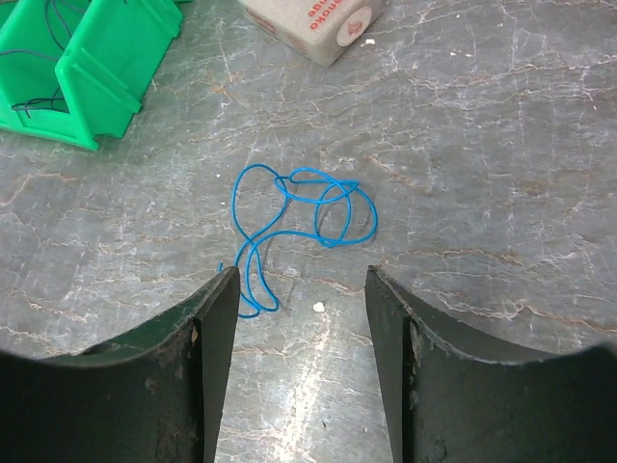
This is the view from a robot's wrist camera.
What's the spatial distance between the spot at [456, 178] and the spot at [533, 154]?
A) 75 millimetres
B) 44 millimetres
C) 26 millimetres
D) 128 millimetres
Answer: B
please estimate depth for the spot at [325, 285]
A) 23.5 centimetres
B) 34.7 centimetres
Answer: A
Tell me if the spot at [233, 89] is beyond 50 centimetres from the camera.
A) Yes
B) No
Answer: B
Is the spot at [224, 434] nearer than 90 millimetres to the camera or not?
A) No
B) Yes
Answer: A
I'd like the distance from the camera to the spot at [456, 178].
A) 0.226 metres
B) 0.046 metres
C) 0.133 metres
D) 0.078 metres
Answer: A
